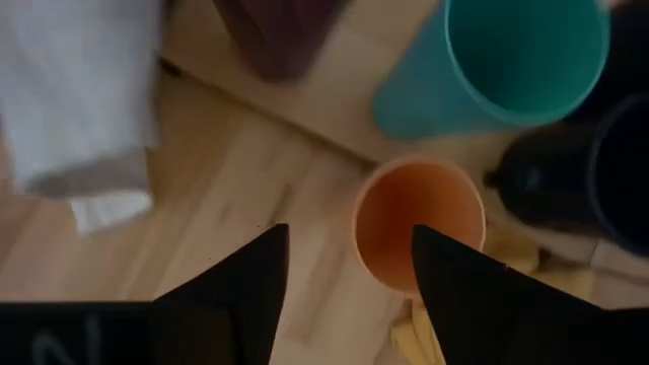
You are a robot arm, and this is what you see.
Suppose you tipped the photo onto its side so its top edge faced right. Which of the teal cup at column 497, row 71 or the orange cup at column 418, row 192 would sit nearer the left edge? The orange cup
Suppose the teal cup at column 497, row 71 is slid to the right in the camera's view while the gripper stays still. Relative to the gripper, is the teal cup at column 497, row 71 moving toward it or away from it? Away from it
